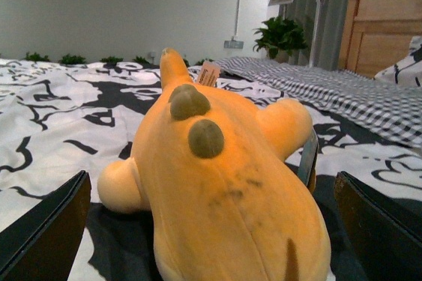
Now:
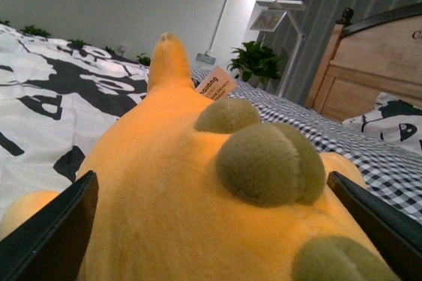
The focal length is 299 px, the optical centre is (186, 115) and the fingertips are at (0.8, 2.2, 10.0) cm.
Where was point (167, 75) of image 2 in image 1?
[171, 77]
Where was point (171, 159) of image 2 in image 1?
[163, 136]
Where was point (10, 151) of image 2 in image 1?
[89, 152]
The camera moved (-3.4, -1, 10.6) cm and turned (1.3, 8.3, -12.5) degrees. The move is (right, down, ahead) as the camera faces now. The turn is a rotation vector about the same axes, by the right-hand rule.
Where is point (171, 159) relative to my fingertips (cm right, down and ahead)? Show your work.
Match in image 1: (163, 136)
Lens distortion: too large to triangulate
Depth ~ 8.9 cm
Right of the camera = (x - centre x) * depth / focal length = (171 - 186) * 8.9 / 299 = -0.4 cm
Down from the camera = (y - centre y) * depth / focal length = (159 - 115) * 8.9 / 299 = 1.3 cm
Offset = (right, down, depth) - fingertips = (-0.4, 1.3, 8.9) - (0.8, 2.2, 10.0) = (-1.2, -0.9, -1.1) cm
Between the fingers? maybe
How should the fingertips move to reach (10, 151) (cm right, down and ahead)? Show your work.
Match in image 1: (89, 152)
Lens distortion: small, but the point shifts too little to triangulate reliably
Depth ~ 25.7 cm
Right of the camera = (x - centre x) * depth / focal length = (10 - 186) * 25.7 / 299 = -15.1 cm
Down from the camera = (y - centre y) * depth / focal length = (151 - 115) * 25.7 / 299 = 3.1 cm
Offset = (right, down, depth) - fingertips = (-15.1, 3.1, 25.7) - (0.8, 2.2, 10.0) = (-15.9, 0.9, 15.7) cm
Between the fingers? no
